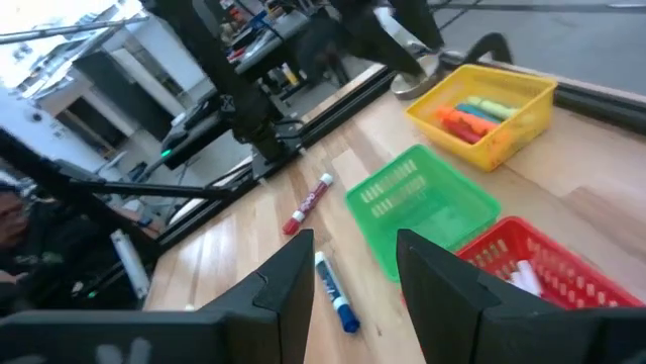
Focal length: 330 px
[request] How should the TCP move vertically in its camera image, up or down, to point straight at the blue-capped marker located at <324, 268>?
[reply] down
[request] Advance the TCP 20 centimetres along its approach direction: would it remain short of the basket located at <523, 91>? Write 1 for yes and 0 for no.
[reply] 1
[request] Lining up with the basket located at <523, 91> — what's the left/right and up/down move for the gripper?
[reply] right by 21.9 centimetres and up by 2.3 centimetres
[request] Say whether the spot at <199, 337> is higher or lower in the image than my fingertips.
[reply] lower
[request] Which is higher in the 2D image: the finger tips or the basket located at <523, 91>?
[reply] the basket located at <523, 91>
